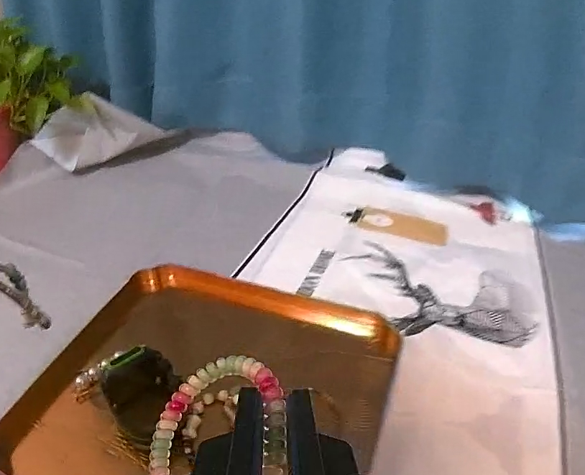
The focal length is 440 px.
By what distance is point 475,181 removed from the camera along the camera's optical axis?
58.6 centimetres

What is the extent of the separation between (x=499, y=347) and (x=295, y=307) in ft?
0.622

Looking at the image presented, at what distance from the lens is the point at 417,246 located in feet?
1.641

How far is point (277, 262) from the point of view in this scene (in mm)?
463

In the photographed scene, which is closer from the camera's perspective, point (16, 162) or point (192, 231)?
point (192, 231)

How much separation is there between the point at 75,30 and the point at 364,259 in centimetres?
65.5

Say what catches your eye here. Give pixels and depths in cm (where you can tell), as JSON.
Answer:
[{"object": "grey-blue bead strand", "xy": [21, 294]}, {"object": "pink-and-green bead bracelet", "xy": [223, 366]}, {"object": "copper tray", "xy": [197, 287], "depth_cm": 41.9}]

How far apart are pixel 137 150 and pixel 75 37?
25.5cm

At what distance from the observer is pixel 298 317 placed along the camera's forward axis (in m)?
0.388

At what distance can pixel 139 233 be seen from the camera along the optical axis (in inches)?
20.21

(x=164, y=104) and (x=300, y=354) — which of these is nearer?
(x=300, y=354)

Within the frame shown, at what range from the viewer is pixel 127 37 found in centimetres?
66.6

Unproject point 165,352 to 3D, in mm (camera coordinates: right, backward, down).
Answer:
(-105, -347, 94)

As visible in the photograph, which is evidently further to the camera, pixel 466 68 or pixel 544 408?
pixel 466 68

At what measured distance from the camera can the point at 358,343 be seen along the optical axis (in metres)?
0.361

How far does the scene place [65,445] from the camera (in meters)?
0.258

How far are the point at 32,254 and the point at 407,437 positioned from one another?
45.5cm

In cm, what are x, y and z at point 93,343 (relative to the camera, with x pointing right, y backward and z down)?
(-17.1, -34.4, 8.9)
